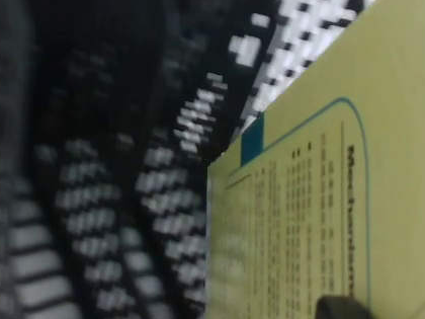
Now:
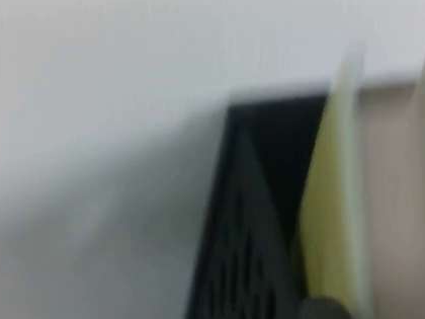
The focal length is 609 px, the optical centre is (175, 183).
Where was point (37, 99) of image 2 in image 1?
out of view
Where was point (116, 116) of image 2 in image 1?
out of view
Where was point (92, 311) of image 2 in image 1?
out of view
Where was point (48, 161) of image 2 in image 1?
out of view
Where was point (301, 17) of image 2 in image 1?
out of view
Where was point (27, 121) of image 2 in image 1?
out of view
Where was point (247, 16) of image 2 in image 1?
out of view
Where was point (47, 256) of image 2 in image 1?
out of view
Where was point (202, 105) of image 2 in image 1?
out of view
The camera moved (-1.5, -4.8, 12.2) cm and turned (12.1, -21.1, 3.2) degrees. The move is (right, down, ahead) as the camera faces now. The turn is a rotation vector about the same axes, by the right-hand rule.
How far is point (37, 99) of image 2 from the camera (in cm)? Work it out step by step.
Match in image 1: out of view, so can't triangulate
Depth ≈ 23.0 cm
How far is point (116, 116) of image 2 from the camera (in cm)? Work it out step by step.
Match in image 1: out of view, so can't triangulate
Depth ≈ 24.7 cm
